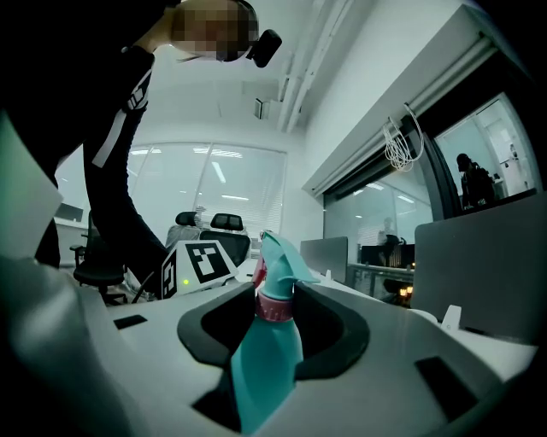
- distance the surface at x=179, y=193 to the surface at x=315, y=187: 183 cm
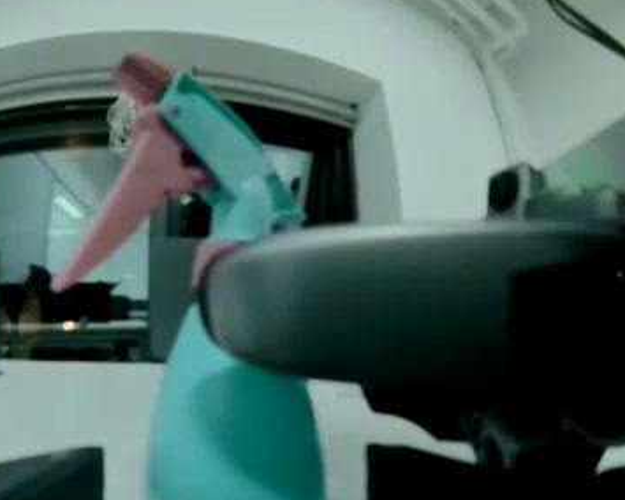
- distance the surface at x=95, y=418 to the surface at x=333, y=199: 119 cm
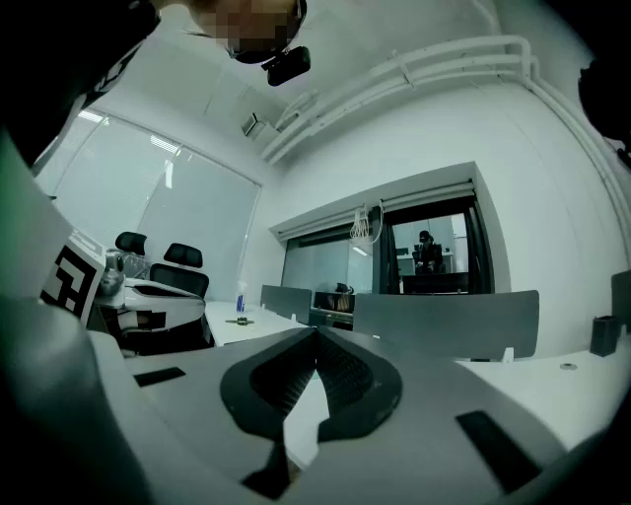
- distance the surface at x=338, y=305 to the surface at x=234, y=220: 159 cm
